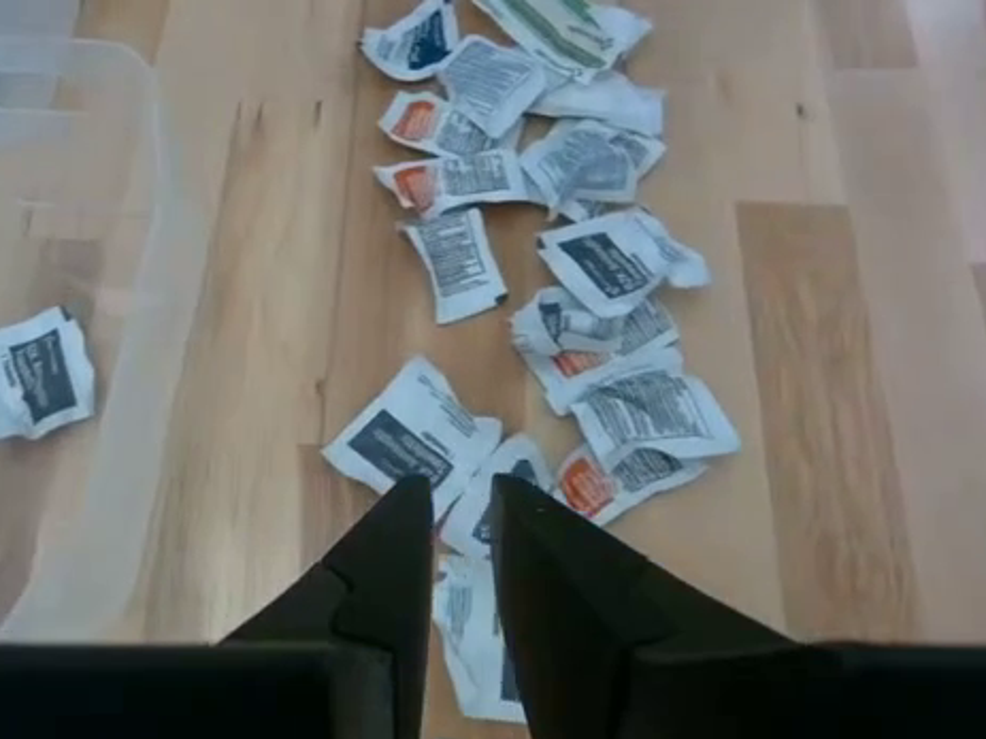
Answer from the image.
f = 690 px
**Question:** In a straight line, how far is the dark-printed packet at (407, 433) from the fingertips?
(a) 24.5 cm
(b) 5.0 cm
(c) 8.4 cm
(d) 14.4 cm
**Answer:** d

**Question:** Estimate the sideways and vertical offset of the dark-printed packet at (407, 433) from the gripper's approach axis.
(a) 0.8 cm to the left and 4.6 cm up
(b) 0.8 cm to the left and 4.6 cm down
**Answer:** b

